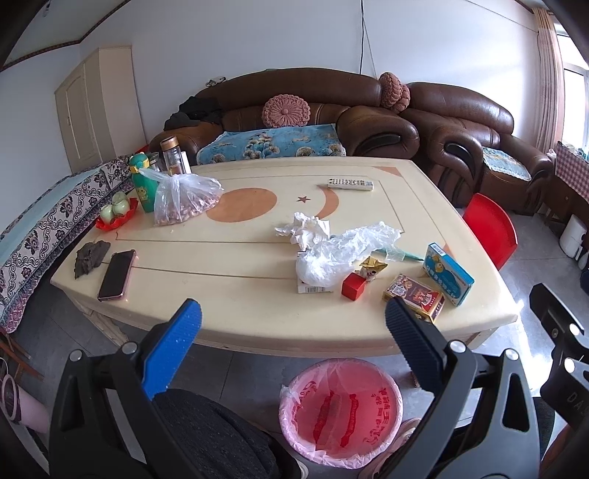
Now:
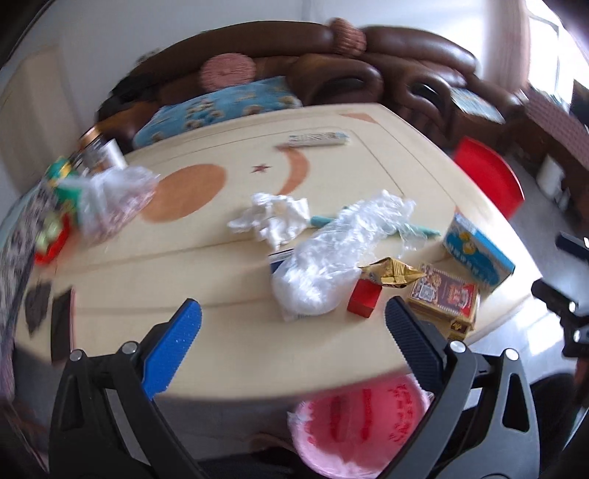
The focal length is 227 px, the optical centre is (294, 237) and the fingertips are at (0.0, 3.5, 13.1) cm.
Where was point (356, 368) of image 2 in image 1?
[342, 331]
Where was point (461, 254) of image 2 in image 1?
[434, 273]
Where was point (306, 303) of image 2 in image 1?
[313, 275]
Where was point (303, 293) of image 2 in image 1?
[313, 268]
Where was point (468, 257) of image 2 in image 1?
[439, 274]
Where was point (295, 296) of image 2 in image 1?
[307, 270]
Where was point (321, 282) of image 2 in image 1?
[326, 266]
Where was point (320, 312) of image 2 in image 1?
[322, 285]
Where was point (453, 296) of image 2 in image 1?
[419, 296]
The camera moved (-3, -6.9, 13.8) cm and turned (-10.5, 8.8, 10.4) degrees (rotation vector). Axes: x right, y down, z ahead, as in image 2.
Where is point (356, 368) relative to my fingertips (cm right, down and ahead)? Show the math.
Same point in image 1: (342, 331)
Lens distortion: too large to triangulate
Depth by eye ≈ 20.3 cm
Right of the camera ≈ 6.5 cm
Down from the camera ≈ 13.7 cm
From the fingertips = (right, down, depth) − fingertips = (6.5, 13.7, 20.3) − (0.0, 3.5, 13.1) = (6.5, 10.2, 7.2) cm
Between the fingers? no
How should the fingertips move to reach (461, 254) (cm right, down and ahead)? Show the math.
Same point in image 1: (434, 273)
Lens distortion: too large to triangulate
Depth by eye ≈ 25.0 cm
Right of the camera ≈ 22.9 cm
Down from the camera ≈ 2.3 cm
From the fingertips = (right, down, depth) − fingertips = (22.9, 2.3, 25.0) − (0.0, 3.5, 13.1) = (22.9, -1.2, 11.9) cm
Between the fingers? no
